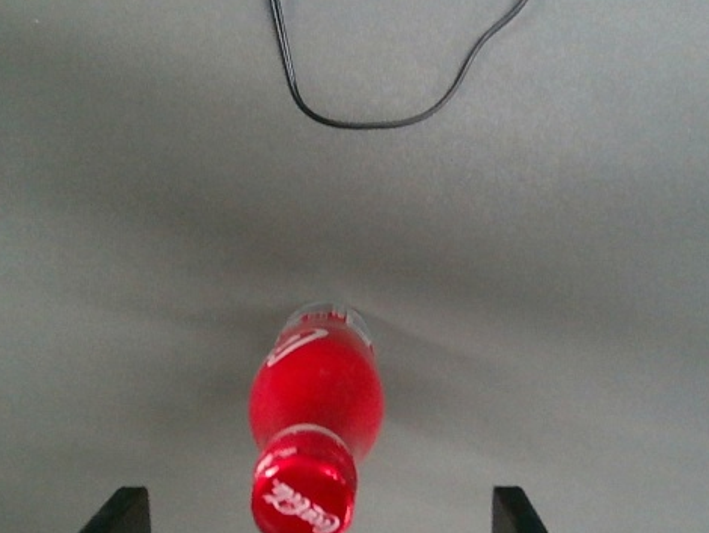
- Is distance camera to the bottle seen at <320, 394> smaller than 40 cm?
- Yes.
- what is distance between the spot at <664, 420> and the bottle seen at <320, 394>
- Approx. 24.6 cm.
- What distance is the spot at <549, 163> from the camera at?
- Approx. 32.2 cm.
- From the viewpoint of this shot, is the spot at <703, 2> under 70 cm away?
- Yes.
